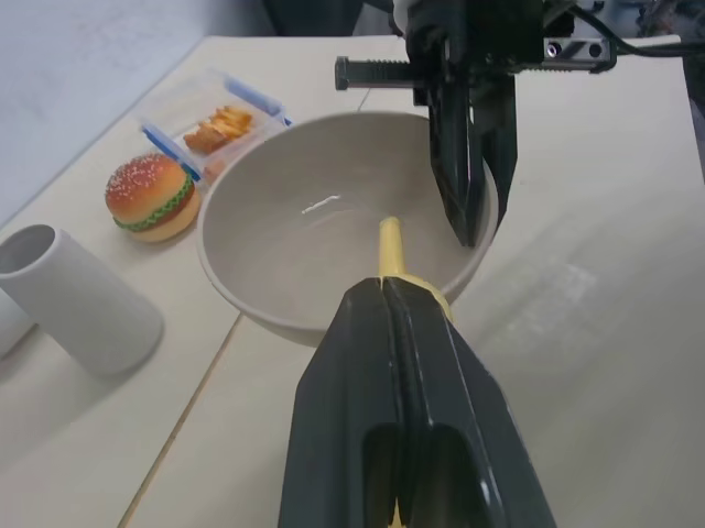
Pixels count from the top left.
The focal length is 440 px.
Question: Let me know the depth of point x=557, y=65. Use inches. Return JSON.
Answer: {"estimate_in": 7.2}

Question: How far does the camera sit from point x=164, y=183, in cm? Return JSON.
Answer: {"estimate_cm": 43.8}

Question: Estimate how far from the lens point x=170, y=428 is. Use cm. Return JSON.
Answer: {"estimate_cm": 34.2}

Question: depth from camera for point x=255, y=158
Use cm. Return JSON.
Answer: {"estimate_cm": 21.5}

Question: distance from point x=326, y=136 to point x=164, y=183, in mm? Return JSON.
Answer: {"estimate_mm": 280}

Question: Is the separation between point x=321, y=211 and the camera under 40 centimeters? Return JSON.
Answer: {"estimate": true}

